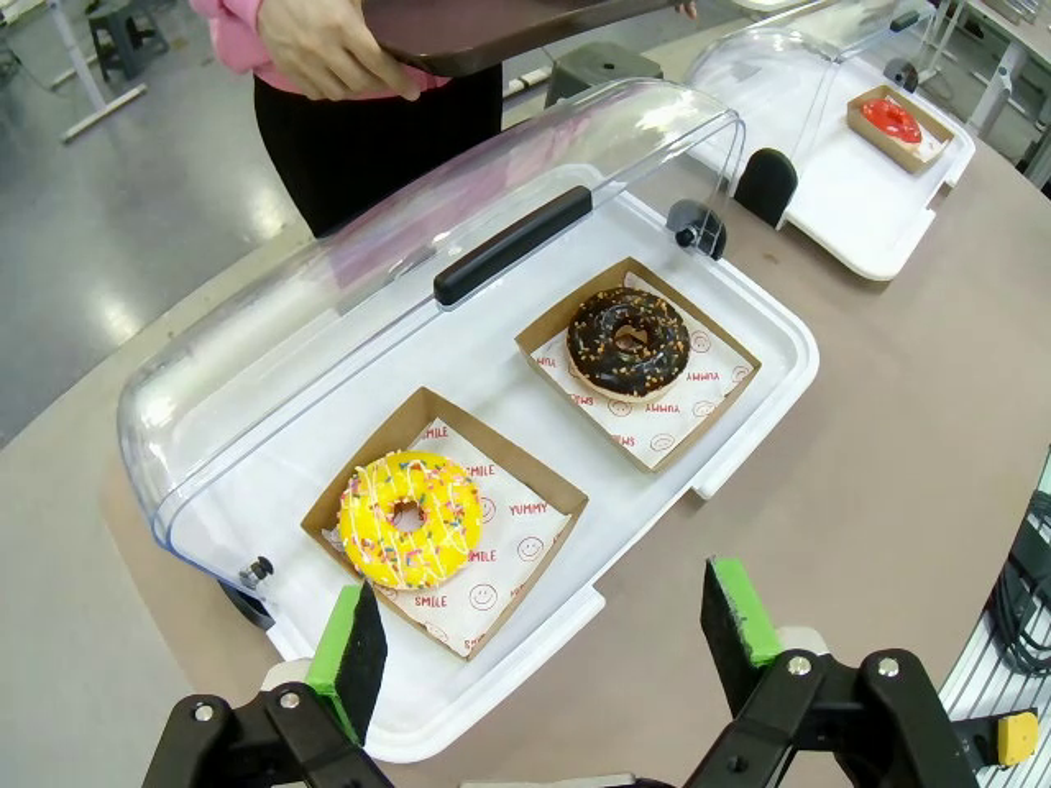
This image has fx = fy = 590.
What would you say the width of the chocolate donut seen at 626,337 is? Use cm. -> In reality, the chocolate donut seen at 626,337 is 9.1 centimetres wide.
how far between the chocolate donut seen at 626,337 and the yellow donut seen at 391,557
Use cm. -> The yellow donut seen at 391,557 lies at a distance from the chocolate donut seen at 626,337 of about 23.0 centimetres.
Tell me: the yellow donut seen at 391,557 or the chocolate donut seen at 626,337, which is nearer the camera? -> Weighing the yellow donut seen at 391,557 against the chocolate donut seen at 626,337 for camera distance, the nearer is the yellow donut.
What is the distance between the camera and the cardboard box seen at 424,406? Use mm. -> The camera sees the cardboard box seen at 424,406 at a depth of 412 millimetres.
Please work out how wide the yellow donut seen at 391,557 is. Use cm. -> The physical width of the yellow donut seen at 391,557 comes out to 9.1 centimetres.
